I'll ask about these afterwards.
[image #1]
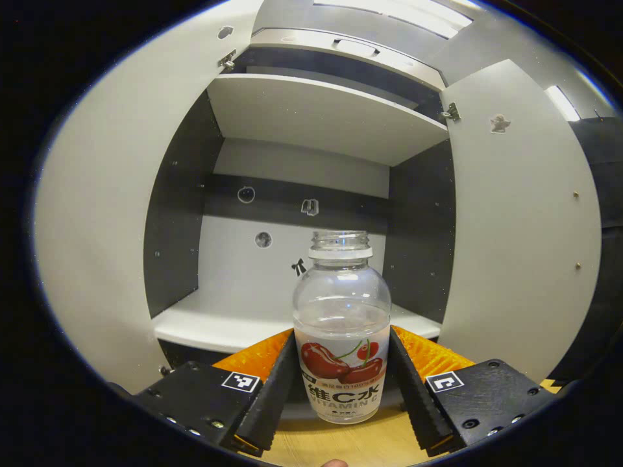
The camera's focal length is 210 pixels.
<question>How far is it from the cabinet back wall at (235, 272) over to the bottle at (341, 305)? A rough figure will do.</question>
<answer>16 inches</answer>
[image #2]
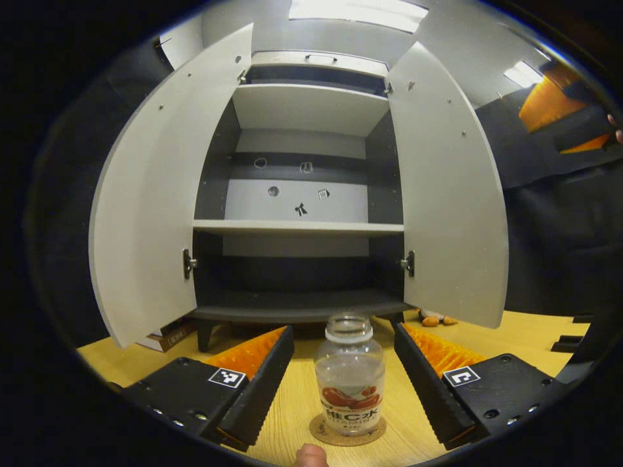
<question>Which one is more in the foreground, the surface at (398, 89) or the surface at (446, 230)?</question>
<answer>the surface at (446, 230)</answer>
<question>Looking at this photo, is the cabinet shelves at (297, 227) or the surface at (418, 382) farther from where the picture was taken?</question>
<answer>the cabinet shelves at (297, 227)</answer>
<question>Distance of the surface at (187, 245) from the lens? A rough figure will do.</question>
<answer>13 inches</answer>
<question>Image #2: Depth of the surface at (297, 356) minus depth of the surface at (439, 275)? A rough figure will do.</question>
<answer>3 inches</answer>
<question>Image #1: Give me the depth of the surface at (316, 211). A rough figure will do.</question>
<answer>19 inches</answer>
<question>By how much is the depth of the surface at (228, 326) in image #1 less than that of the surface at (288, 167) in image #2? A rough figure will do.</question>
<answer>15 inches</answer>
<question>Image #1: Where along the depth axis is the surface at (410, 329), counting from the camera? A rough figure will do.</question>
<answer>11 inches</answer>
